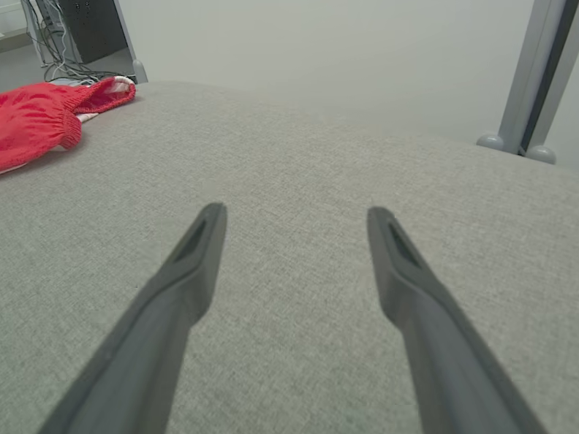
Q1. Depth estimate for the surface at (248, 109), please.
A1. 40.6 cm

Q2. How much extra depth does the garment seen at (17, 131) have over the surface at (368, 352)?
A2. 15.3 cm

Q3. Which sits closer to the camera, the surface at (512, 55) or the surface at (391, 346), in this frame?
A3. the surface at (391, 346)

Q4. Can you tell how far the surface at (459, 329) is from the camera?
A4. 6.8 cm

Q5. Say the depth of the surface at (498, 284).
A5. 18.0 cm

